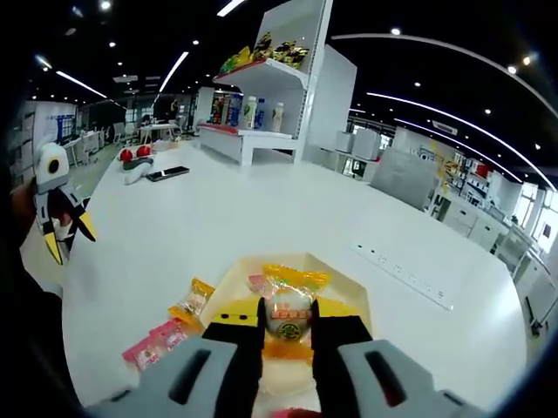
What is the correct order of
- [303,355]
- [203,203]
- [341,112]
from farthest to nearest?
1. [341,112]
2. [203,203]
3. [303,355]

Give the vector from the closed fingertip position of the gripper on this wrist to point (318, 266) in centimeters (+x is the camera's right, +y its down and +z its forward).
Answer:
(3.8, 3.3, 14.7)

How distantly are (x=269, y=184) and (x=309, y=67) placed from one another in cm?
73.9

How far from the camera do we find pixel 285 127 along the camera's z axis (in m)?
0.998

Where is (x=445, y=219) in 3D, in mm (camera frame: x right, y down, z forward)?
(1792, 109, 1510)

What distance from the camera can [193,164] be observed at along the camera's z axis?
0.752 meters

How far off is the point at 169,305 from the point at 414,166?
1460 millimetres

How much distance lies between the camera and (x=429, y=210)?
1.641 meters

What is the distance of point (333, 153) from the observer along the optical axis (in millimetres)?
2900

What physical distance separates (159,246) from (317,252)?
11.93 inches

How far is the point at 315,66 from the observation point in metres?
0.800

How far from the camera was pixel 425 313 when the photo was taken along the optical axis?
218 mm

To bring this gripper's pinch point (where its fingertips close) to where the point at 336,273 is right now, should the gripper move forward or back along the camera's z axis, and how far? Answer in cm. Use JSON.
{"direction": "forward", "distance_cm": 13.1}

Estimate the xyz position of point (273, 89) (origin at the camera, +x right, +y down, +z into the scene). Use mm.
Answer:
(-86, -758, 978)

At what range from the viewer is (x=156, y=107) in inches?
181.51

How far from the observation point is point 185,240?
0.304 m

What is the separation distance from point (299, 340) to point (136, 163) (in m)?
0.838

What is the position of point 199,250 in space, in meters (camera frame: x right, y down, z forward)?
(-0.154, 0.072, 0.291)

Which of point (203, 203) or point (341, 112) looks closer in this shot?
point (203, 203)

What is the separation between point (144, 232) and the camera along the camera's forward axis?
28.8 cm

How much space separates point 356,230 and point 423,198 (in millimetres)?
966

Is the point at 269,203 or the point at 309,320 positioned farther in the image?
the point at 269,203

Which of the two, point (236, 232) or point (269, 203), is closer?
point (236, 232)

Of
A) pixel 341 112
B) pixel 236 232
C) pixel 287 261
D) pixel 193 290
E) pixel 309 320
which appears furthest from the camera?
pixel 341 112

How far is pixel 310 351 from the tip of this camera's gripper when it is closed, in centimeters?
9.9

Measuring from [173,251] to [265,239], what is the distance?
0.595ft

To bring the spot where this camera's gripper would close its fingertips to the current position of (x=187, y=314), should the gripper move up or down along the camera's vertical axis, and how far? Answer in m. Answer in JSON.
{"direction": "down", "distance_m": 0.068}
